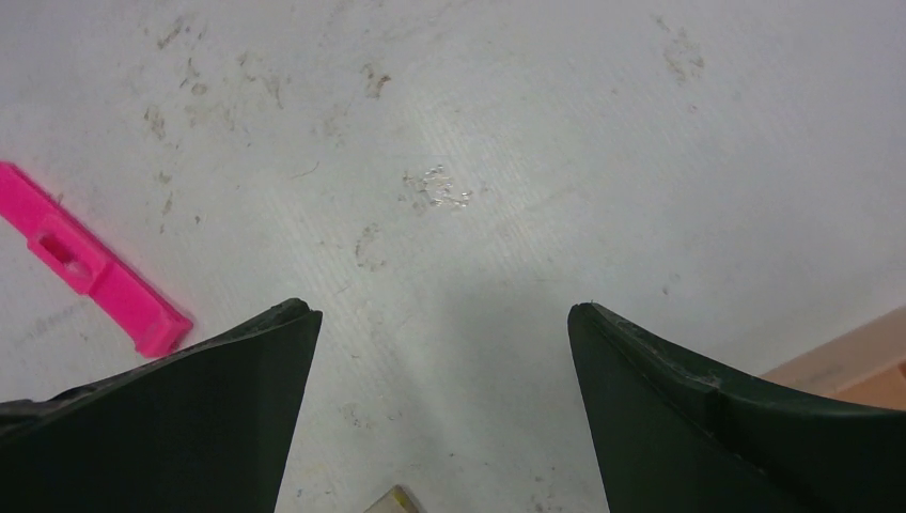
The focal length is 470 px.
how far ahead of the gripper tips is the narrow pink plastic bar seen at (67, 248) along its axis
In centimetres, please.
8.8
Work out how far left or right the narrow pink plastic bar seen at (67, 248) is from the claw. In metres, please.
left: 0.212
